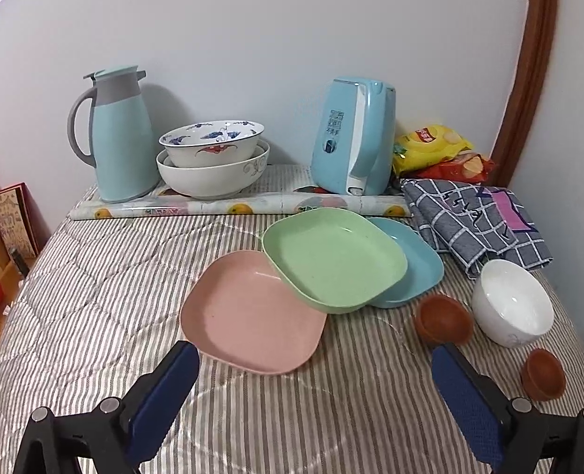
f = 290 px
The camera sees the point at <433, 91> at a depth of 51.6 cm.
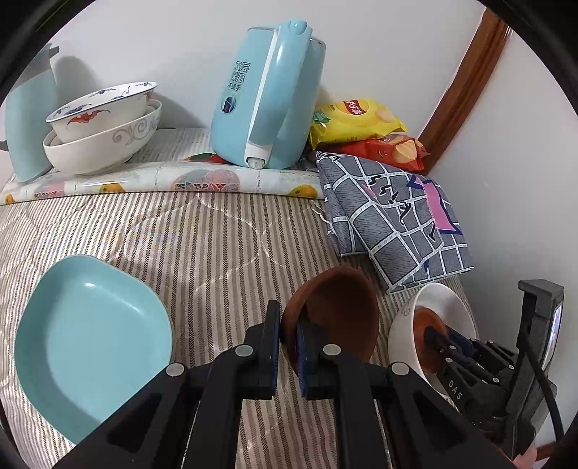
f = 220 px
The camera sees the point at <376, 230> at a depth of 21.4 cm.
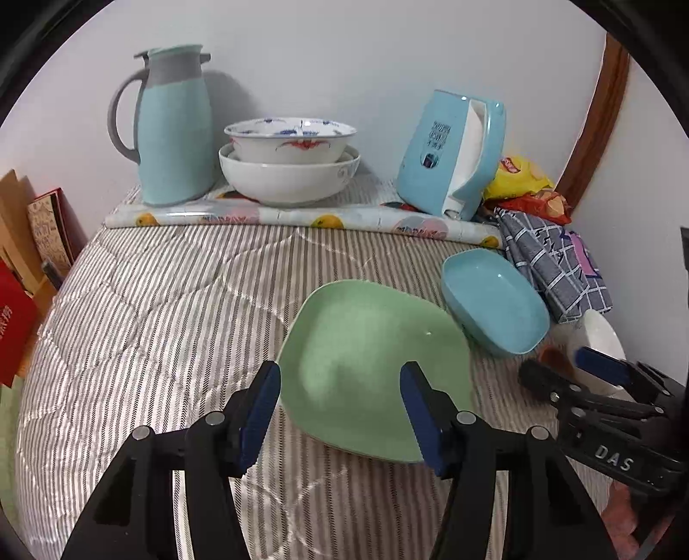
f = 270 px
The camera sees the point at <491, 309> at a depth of 27.6 cm.
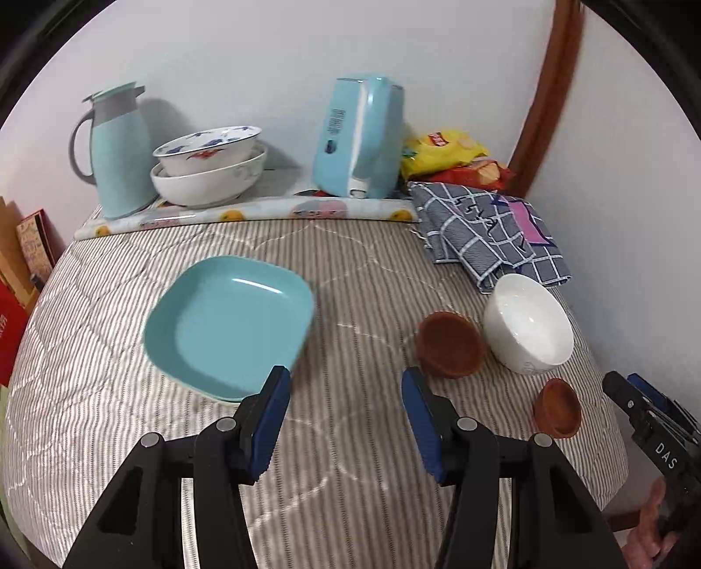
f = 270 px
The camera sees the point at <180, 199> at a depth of 30.9 cm.
